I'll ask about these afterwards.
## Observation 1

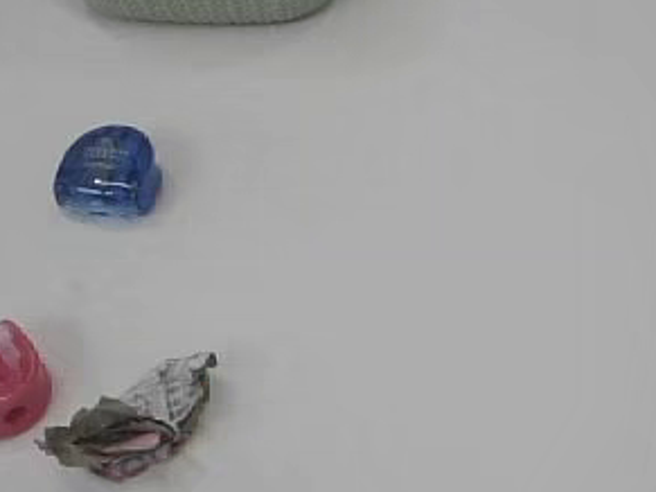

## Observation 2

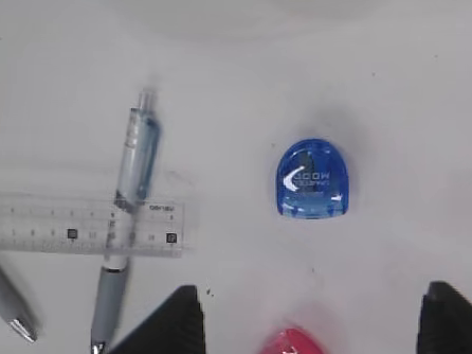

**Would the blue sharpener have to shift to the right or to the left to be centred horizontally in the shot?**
Left.

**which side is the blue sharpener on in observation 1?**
Left.

